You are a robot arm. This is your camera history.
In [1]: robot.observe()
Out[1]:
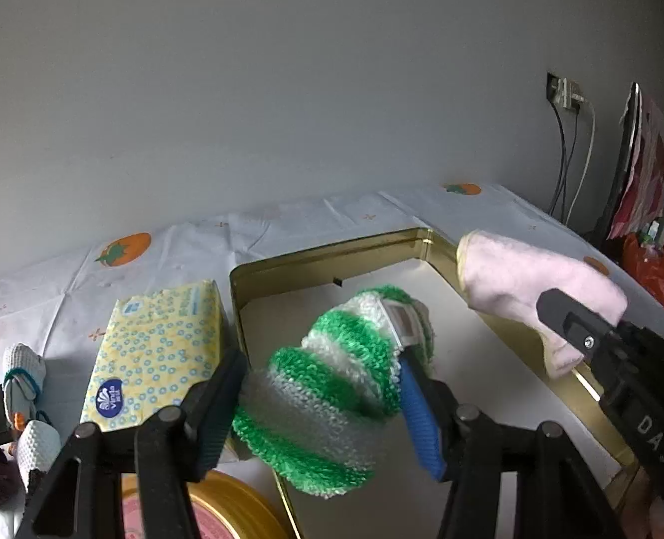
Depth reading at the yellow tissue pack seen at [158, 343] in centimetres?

16.6

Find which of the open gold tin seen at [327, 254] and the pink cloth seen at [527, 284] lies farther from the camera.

open gold tin

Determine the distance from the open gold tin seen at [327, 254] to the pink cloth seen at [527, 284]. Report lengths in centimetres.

17.7

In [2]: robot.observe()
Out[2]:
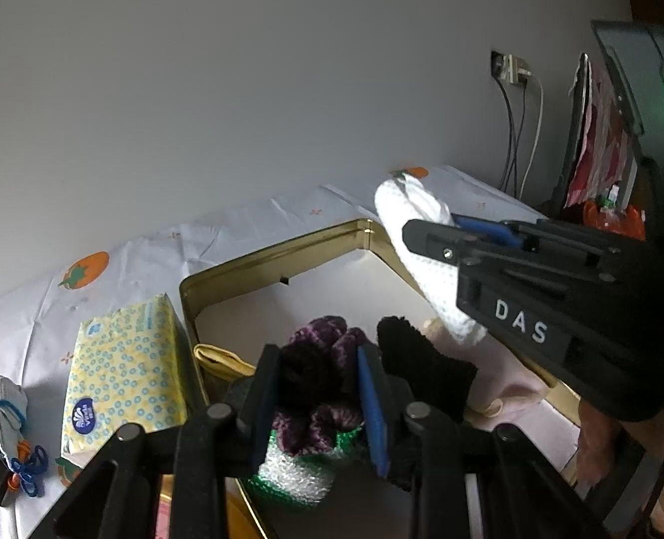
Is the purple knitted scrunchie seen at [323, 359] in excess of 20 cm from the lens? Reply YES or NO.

NO

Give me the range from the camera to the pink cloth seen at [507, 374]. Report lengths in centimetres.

17.8

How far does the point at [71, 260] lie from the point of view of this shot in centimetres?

37.2

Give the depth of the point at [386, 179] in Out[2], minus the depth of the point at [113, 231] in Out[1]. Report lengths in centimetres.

15.2

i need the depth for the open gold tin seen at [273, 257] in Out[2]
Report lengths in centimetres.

28.4

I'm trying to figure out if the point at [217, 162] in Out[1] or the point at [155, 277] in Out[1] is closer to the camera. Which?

point at [155, 277] in Out[1]

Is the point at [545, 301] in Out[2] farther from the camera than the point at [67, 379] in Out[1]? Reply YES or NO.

NO

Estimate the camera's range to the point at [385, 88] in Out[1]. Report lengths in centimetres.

43.0

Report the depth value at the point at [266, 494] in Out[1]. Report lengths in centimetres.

13.9

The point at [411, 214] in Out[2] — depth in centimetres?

16.5

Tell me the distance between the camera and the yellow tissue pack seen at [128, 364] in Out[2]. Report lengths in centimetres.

16.1

